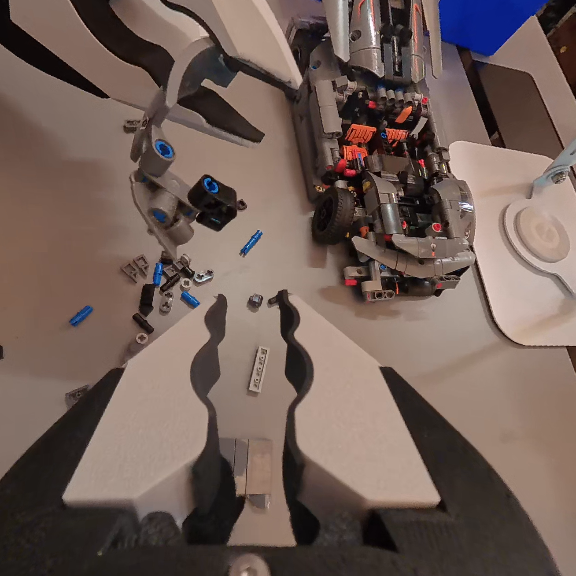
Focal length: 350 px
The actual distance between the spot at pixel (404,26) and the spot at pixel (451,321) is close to 23.8 cm.
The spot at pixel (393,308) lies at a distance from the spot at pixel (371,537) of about 25.3 cm.
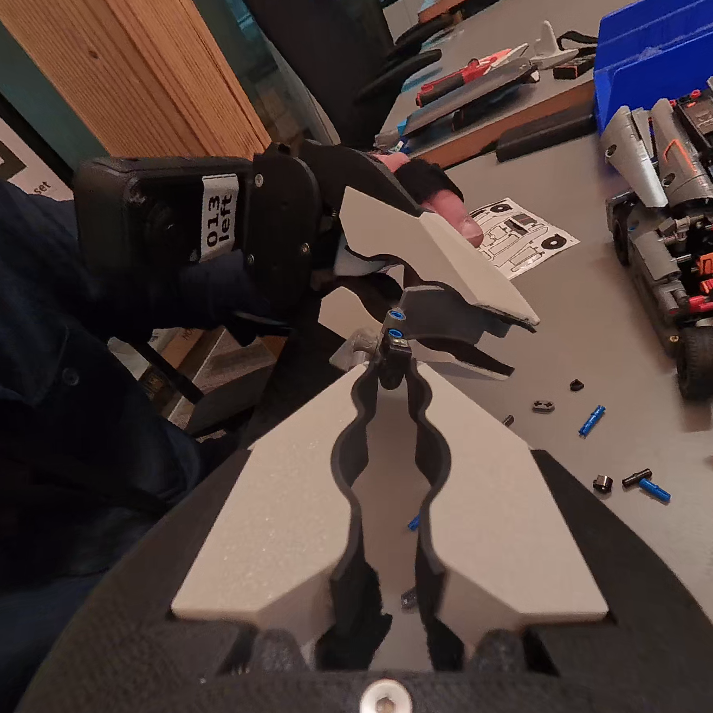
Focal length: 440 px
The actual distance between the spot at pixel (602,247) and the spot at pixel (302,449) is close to 40.8 cm.
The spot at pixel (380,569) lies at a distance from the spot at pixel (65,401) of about 25.9 cm.
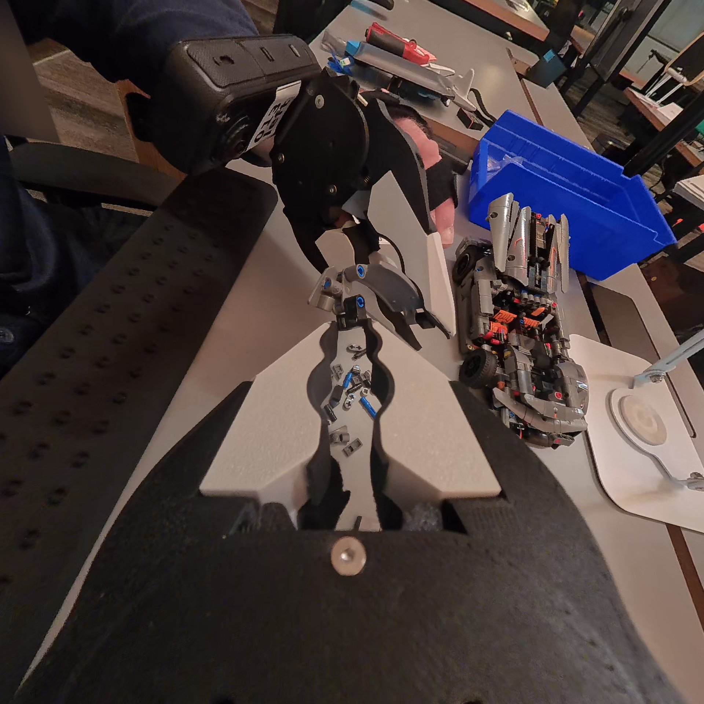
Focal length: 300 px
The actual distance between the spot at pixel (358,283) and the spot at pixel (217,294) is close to 16.2 cm.
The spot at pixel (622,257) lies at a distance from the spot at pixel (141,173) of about 77.6 cm.
